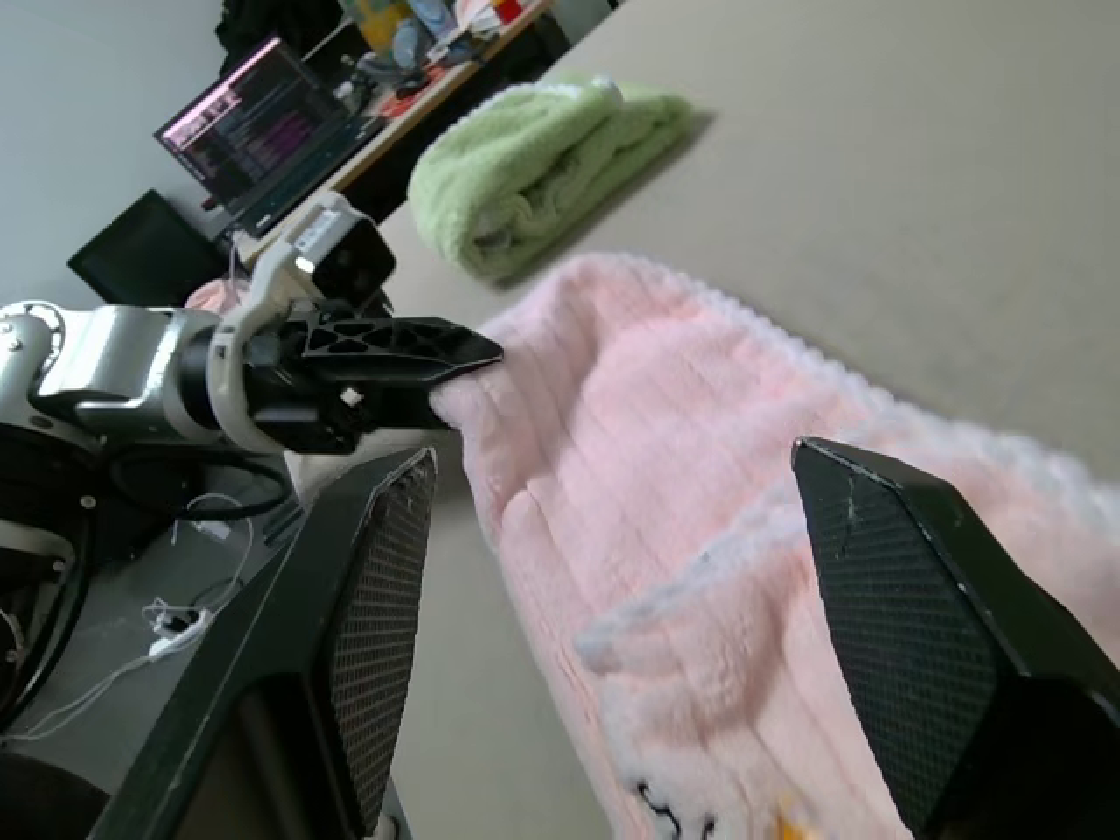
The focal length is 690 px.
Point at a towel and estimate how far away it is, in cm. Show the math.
Pixel: (522, 167)
Edge pixels: (430, 243), (620, 89)
Size in the image = √((620 − 430)² + (243 − 89)²) = 245 px
Actual size ≈ 14.0 cm
Distance from the camera = focal length × actual size / size in the image = 690 × 14.0 / 245 = 39.4 cm
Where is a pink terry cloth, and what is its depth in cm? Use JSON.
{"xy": [636, 424], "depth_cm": 24.0}
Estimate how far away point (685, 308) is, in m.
0.269
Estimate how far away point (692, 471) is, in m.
0.211
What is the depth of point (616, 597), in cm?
19.4
